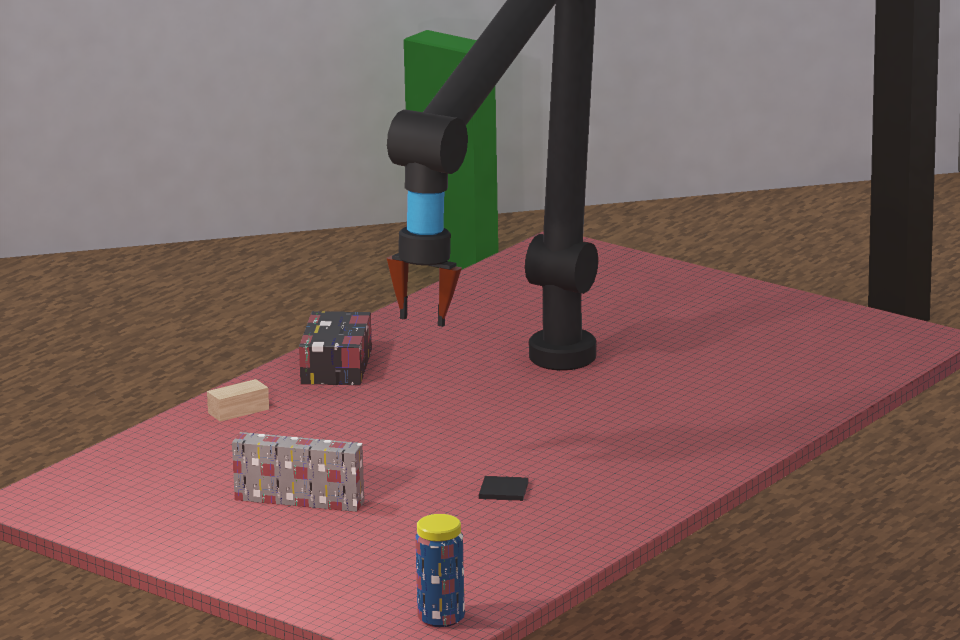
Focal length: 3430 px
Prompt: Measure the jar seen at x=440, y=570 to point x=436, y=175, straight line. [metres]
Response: 0.67 m or so.

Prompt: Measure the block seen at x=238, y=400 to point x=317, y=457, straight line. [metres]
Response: 0.37 m or so.

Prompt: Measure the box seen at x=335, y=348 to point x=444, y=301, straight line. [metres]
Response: 0.41 m or so.

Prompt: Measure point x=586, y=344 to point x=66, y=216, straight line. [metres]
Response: 2.53 m or so.

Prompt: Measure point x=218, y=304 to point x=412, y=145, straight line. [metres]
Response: 2.53 m or so.

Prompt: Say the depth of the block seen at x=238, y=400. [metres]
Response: It's about 5.31 m away.

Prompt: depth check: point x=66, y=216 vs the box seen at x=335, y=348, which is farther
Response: Point x=66, y=216 is deeper.

